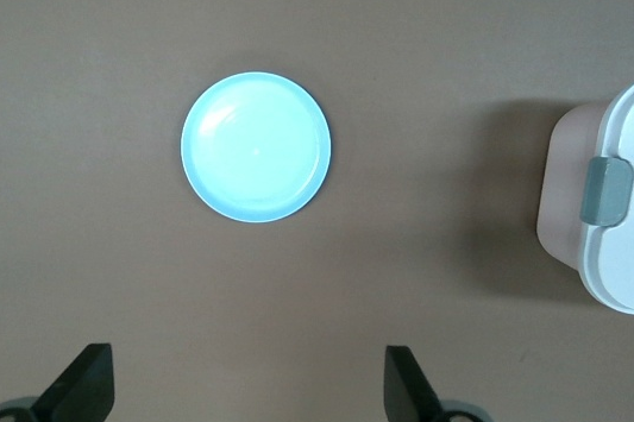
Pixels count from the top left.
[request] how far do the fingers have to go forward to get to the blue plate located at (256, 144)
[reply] Approximately 430 millimetres.
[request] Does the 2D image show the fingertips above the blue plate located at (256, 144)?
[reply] No.
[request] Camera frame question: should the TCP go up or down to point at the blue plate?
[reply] Up.
